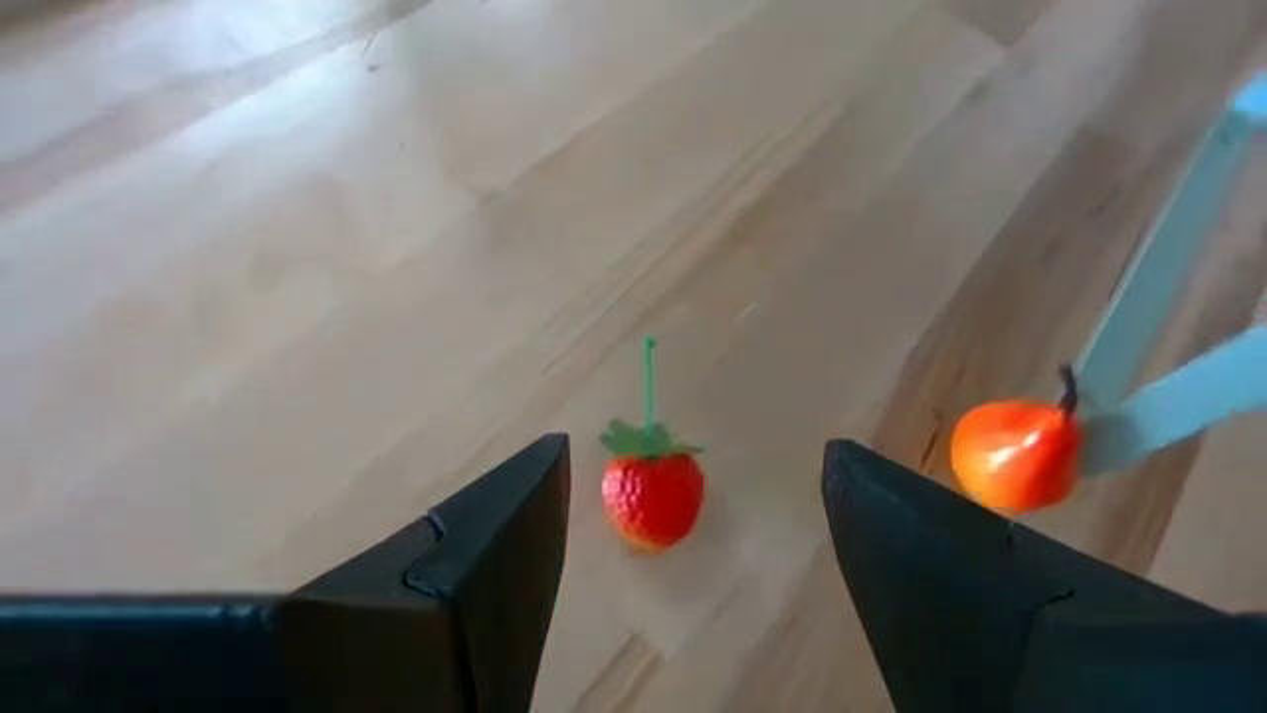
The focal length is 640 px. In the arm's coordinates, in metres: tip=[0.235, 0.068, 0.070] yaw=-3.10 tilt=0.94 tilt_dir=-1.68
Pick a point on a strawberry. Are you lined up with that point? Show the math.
Strawberry: at (650, 492)
Going straight down, the gripper lands at: (630, 572)
Offset right in the picture ≈ 0.003 m
Offset up in the picture ≈ 0.016 m
Picture right, in the arm's axes = (cos(yaw), sin(yaw)) = (cos(-3.10), sin(-3.10)) = (-0.999, -0.042)
Picture up, in the arm's axes = (-sin(yaw), cos(yaw)) = (0.042, -0.999)
Move = offset right × picture right + offset up × picture up = 0.003 × (-0.999, -0.042) + 0.016 × (0.042, -0.999) = (-0.002, -0.016) m
New position = tip + move = (0.235, 0.068) + (-0.002, -0.016) = (0.233, 0.052) m
Length of the move = √((-0.002)² + (-0.016)²) = 0.016 m
Lined up (within 0.02 m)? 0.016 < 0.02, so yes
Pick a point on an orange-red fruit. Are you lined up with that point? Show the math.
Orange-red fruit: at (1014, 454)
Going straight down, the gripper lands at: (630, 572)
Offset right in the picture ≈ 0.097 m
Offset up in the picture ≈ 0.027 m
Picture right, in the arm's axes = (cos(yaw), sin(yaw)) = (cos(-3.10), sin(-3.10)) = (-0.999, -0.042)
Picture up, in the arm's axes = (-sin(yaw), cos(yaw)) = (0.042, -0.999)
Move = offset right × picture right + offset up × picture up = 0.097 × (-0.999, -0.042) + 0.027 × (0.042, -0.999) = (-0.096, -0.031) m
New position = tip + move = (0.235, 0.068) + (-0.096, -0.031) = (0.139, 0.037) m
Length of the move = √((-0.096)² + (-0.031)²) = 0.101 m
Lined up (within 0.02 m)? 0.101 ≥ 0.02, so no
